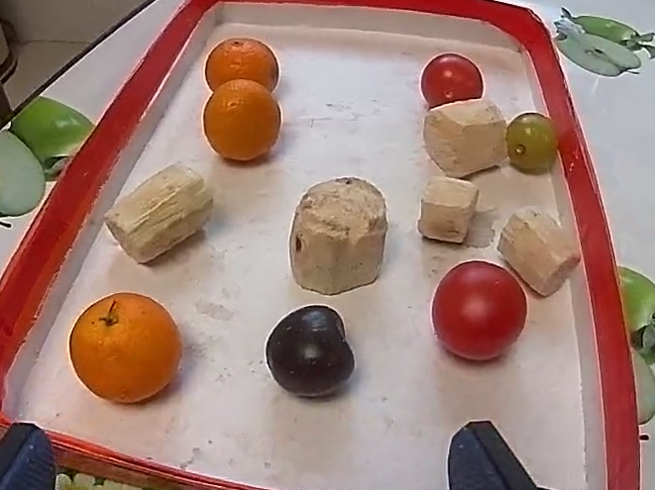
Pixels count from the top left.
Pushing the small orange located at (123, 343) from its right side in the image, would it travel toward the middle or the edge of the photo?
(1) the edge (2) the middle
(1) the edge
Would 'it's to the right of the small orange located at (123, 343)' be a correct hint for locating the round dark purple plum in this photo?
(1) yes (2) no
(1) yes
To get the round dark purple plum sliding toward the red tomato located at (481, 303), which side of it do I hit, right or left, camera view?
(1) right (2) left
(2) left
